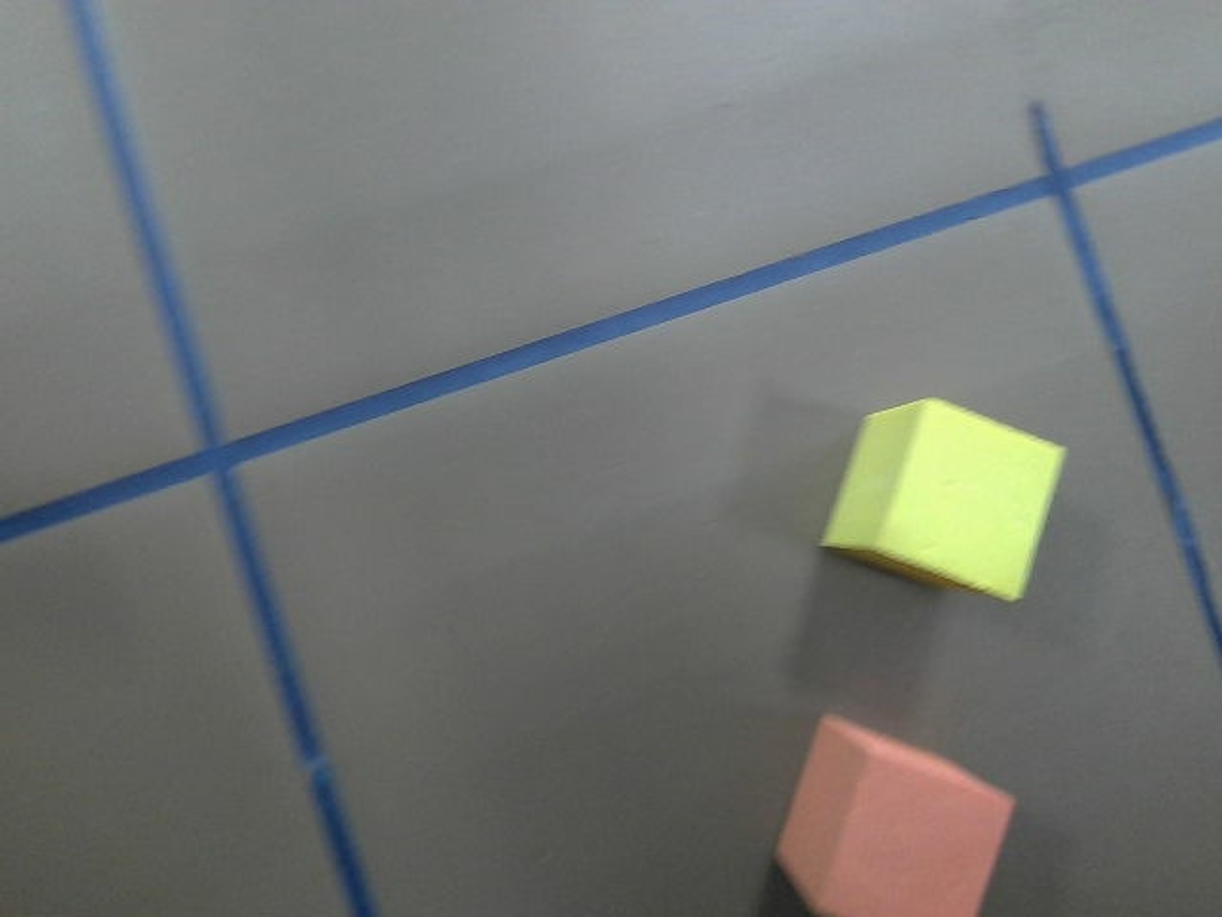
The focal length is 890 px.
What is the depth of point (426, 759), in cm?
37.5
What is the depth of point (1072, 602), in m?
0.41
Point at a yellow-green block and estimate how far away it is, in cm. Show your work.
Location: (948, 488)
Edge pixels: (851, 463), (1041, 526)
Apparent size = √((1041 − 851)² + (526 − 463)²) = 200 px
Real size ≈ 8.1 cm
Distance = focal length × real size ÷ apparent size = 890 × 8.1 ÷ 200 = 36.0 cm
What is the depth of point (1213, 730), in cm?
40.9
